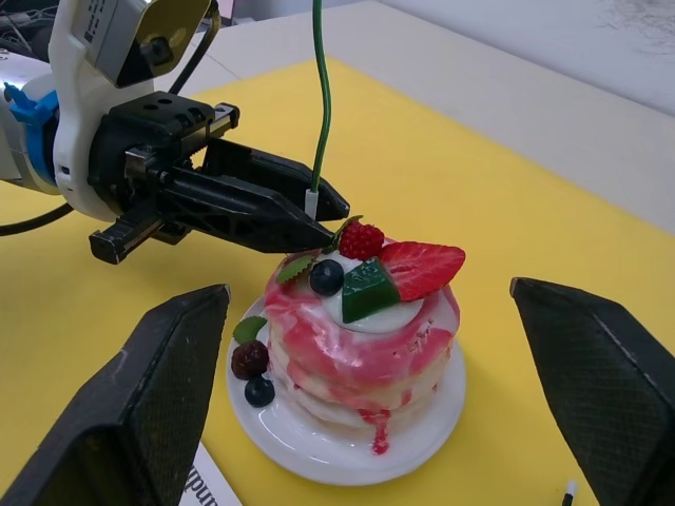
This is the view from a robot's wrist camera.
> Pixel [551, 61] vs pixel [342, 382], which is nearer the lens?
Pixel [342, 382].
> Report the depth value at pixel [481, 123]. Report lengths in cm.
Approximately 45.0 cm.
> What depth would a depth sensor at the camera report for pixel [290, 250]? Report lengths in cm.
Approximately 16.9 cm.
